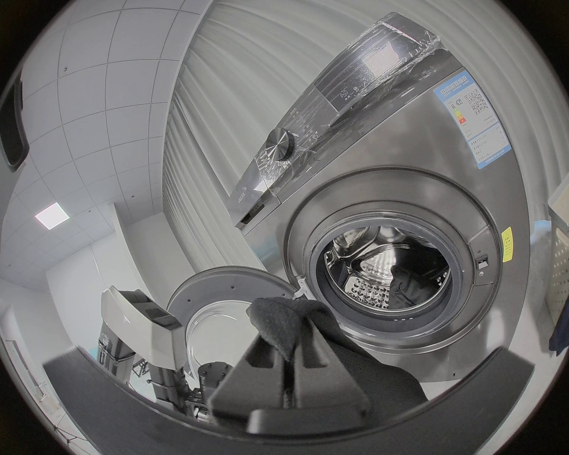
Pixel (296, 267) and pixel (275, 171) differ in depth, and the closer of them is pixel (275, 171).
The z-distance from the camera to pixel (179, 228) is 2.97 metres.
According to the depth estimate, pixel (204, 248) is 2.27 metres from the camera.
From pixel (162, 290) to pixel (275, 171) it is 4.11 metres.
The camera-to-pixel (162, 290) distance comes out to 2.83 metres.
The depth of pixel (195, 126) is 1.25 metres.
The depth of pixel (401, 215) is 0.19 metres.
